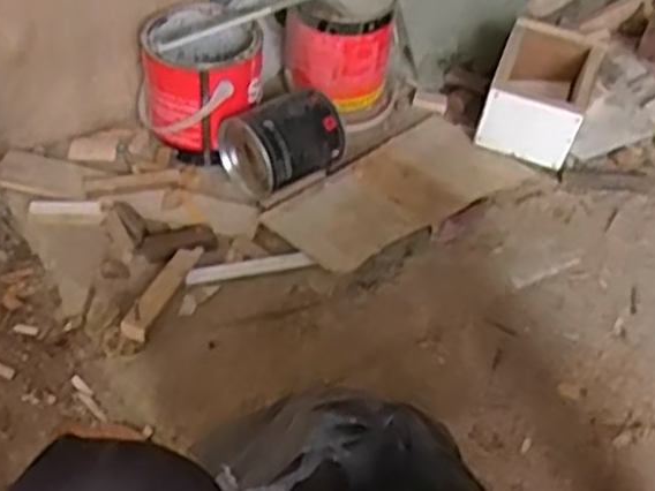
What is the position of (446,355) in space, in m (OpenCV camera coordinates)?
(0.129, 0.120, 0.940)

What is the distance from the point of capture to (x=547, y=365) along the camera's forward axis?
94.3cm

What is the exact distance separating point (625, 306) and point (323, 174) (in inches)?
15.64

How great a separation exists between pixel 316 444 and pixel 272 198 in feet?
1.545

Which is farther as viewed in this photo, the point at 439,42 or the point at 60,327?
the point at 439,42

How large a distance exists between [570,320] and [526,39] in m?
0.413

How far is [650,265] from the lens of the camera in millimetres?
1060

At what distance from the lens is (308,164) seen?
1.083 metres

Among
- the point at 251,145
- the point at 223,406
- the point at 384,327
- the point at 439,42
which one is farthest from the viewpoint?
the point at 439,42

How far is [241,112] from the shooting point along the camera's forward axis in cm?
106.5

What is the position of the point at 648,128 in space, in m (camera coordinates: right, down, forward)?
(0.463, -0.169, 1.262)

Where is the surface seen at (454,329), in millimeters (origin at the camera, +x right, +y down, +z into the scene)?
(142, 93, 966)

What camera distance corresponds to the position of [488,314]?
0.986m

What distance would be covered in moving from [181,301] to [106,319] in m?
0.087

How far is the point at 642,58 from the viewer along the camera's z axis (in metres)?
1.338

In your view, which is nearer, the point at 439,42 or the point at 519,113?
the point at 519,113

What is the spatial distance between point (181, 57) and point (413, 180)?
34.5 centimetres

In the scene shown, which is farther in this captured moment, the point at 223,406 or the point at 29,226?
the point at 29,226

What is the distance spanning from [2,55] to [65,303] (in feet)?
1.061

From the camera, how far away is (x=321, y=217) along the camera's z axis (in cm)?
105.5

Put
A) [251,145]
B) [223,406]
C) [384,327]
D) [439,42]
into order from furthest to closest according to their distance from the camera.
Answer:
[439,42] > [251,145] > [384,327] > [223,406]

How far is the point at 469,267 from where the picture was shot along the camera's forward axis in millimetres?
1035

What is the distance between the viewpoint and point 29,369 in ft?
3.067
